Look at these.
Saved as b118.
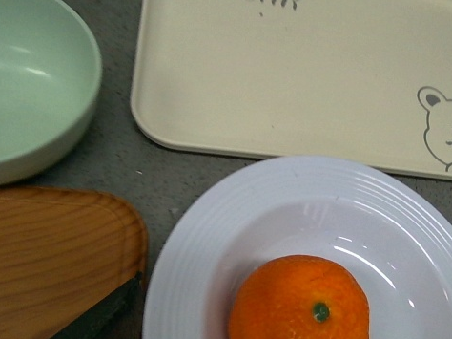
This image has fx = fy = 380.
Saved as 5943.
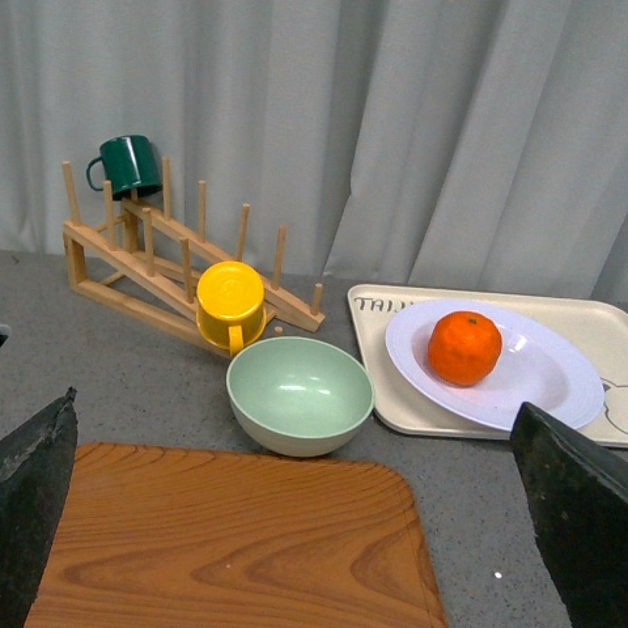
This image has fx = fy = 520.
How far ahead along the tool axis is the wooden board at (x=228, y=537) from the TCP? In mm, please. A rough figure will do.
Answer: around 184 mm
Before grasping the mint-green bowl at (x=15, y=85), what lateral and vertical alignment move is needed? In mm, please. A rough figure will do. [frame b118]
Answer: 175 mm left, then 22 mm up
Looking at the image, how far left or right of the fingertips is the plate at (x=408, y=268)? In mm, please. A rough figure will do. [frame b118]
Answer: 88 mm right
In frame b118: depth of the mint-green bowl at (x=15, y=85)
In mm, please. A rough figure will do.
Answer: around 251 mm
